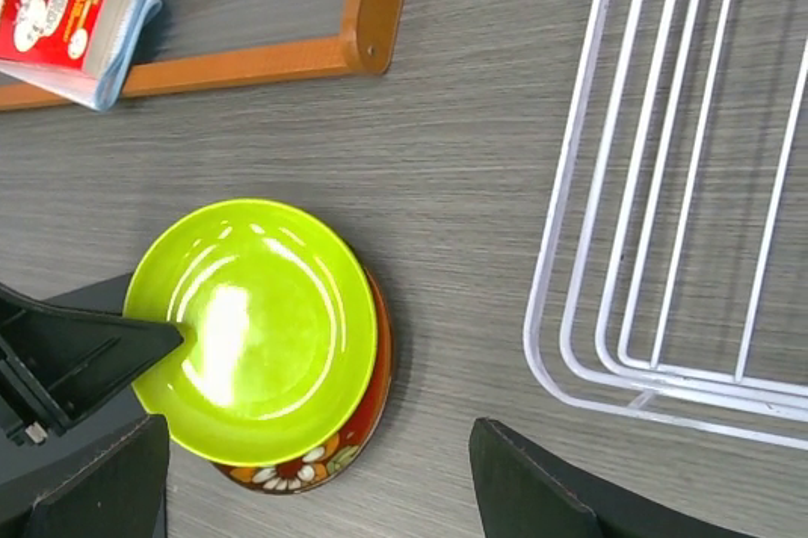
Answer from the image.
Estimate the left/right move needed to align the gripper with the green plate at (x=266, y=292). Roughly is fine.
Answer: 3 cm left
Distance the end effector must still advance to come level with the green plate? Roughly is fine.
Answer: 17 cm
Sideways, where's the rack at (x=360, y=50) compared to the fingertips? Roughly is fine.
Answer: 2 cm right
Distance of the rack at (x=360, y=50) from the lens? Roughly is fine.
Answer: 32 cm
